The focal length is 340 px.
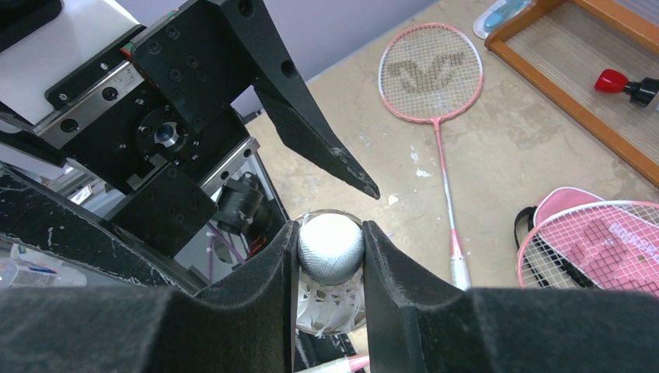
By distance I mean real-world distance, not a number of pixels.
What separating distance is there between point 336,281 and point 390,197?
483 millimetres

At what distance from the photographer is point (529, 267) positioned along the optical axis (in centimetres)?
48.4

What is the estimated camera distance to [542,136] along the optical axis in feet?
1.84

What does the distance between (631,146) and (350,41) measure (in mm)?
562

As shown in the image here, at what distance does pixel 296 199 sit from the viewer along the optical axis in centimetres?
65.2

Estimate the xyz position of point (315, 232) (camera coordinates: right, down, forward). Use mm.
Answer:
(-7, 15, 123)

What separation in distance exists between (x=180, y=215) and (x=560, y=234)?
50.1cm

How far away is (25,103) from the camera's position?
0.420ft

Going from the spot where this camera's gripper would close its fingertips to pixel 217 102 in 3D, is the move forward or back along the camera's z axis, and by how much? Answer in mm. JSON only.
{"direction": "forward", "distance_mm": 24}

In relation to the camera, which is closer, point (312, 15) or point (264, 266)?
point (264, 266)

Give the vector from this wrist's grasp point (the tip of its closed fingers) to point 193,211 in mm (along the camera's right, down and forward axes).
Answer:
(-80, -4, 44)

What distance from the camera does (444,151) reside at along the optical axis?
0.60m

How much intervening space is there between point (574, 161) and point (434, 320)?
2.010 feet

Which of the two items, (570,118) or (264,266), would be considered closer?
(264,266)

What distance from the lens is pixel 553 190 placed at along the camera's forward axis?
525mm

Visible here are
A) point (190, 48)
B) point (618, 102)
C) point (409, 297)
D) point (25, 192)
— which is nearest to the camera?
point (409, 297)

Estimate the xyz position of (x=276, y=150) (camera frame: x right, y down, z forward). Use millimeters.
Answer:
(-125, -87, 708)

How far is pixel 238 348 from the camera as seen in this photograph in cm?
5.4

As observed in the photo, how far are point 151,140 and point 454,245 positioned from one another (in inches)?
18.43

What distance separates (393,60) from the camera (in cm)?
70.3

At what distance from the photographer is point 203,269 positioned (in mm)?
642

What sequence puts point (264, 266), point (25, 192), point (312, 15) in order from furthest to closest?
1. point (312, 15)
2. point (25, 192)
3. point (264, 266)

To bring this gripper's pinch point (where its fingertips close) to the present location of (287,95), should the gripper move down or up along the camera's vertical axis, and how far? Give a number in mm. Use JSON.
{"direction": "up", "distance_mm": 63}

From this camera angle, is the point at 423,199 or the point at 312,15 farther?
the point at 312,15

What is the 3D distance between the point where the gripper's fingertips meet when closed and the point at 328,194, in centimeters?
48.6

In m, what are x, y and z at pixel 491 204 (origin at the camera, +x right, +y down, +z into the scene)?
(0.252, 0.020, 0.544)

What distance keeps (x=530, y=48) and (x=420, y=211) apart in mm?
379
